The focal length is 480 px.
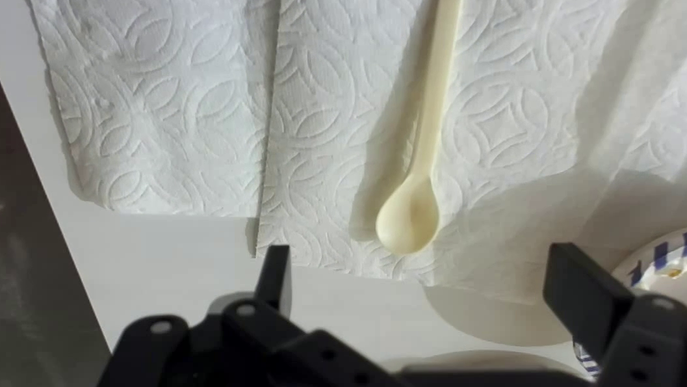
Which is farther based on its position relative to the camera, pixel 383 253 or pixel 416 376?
pixel 383 253

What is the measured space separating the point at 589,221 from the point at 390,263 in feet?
0.378

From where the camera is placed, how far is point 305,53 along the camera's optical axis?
219mm

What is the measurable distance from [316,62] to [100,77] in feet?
0.346

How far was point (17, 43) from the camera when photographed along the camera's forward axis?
22.4cm

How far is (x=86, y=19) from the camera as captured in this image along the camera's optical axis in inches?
8.47

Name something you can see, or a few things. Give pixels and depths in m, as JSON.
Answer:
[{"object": "cream spoon", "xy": [428, 116], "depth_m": 0.233}]

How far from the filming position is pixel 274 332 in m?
0.105

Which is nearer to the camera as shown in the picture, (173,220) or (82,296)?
(173,220)

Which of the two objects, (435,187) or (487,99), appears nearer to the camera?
(487,99)

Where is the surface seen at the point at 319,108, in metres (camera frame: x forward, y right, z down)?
(0.234, -0.012, -0.041)

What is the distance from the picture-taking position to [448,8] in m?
0.206

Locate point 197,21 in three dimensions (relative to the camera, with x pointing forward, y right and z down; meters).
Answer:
(0.214, -0.065, -0.077)

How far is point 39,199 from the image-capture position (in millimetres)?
1168

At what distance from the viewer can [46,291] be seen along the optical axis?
1.346 metres

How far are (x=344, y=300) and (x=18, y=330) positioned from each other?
5.126ft

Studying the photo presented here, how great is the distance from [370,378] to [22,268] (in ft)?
4.972

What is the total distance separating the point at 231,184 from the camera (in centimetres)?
26.3
